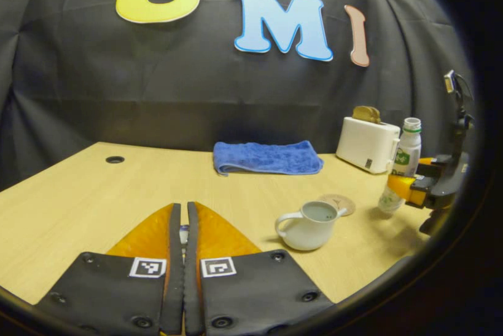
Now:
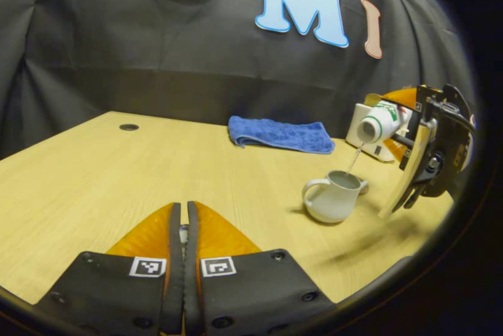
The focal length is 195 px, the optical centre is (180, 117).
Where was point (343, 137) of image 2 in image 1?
[333, 152]
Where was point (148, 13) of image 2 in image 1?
[127, 43]
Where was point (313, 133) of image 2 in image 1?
[300, 154]
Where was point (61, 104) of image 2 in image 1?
[50, 135]
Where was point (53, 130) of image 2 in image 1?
[45, 162]
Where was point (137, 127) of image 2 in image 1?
[123, 159]
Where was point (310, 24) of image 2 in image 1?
[291, 40]
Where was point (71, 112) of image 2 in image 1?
[61, 143]
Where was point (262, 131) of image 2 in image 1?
[246, 157]
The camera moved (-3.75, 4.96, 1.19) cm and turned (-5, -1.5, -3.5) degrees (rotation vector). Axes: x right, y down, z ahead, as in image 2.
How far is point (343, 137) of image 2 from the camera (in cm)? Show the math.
In image 1: (333, 152)
Lens distortion: too large to triangulate
Depth by eye ~ 57.5 cm
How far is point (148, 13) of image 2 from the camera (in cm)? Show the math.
In image 1: (127, 43)
Lens distortion: too large to triangulate
Depth by eye ~ 57.1 cm
